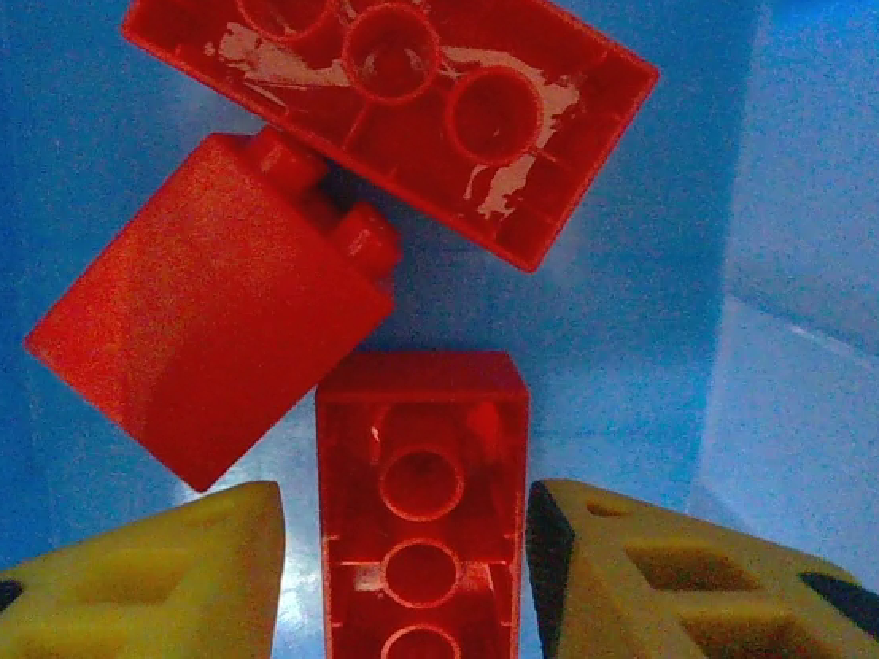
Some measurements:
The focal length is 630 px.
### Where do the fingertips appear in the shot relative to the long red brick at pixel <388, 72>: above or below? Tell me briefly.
In the shot, the fingertips are below the long red brick at pixel <388, 72>.

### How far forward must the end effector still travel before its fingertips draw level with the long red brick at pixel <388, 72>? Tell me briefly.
That'd be 0.022 m.

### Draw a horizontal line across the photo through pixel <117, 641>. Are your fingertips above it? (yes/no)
Yes.

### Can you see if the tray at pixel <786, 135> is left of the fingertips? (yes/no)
No.

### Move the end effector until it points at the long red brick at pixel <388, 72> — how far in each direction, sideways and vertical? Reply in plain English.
0.003 m left and 0.060 m up to line up with the long red brick at pixel <388, 72>.

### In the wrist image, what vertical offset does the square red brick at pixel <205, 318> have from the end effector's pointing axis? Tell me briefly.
Around 0.032 m up, I think.

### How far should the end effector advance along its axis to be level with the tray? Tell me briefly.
0.028 m along the approach axis.

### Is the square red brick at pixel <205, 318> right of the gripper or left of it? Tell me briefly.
The square red brick at pixel <205, 318>? left.

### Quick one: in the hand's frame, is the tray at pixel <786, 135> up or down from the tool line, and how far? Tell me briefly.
Move the gripper 0.050 m up.

